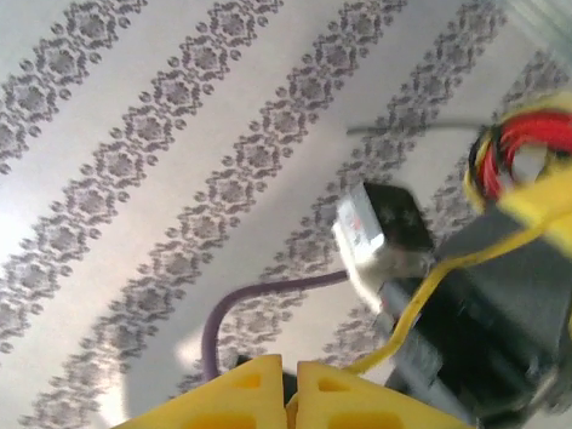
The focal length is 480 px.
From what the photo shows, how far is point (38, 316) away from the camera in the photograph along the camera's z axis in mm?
599

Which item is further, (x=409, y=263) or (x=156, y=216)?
(x=156, y=216)

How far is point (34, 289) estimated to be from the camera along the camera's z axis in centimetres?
59.7

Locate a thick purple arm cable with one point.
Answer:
(219, 307)

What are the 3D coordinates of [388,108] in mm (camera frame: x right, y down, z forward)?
(145, -150, 674)

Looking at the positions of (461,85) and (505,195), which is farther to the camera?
(461,85)

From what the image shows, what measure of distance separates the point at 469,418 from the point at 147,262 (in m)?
0.521

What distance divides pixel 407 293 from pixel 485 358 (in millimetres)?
37

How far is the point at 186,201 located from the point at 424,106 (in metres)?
0.363

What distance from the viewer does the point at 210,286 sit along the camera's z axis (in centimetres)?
63.8

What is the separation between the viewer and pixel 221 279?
0.640 m

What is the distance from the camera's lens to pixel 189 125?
0.625 metres

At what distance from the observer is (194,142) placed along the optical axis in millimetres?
627

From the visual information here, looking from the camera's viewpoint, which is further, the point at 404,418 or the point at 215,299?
the point at 215,299

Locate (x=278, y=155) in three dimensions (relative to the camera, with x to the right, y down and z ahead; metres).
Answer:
(-0.011, -0.080, 0.648)

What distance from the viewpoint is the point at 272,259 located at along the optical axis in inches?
25.66

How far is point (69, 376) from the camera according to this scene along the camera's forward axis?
1.997ft

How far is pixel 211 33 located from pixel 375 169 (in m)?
0.289
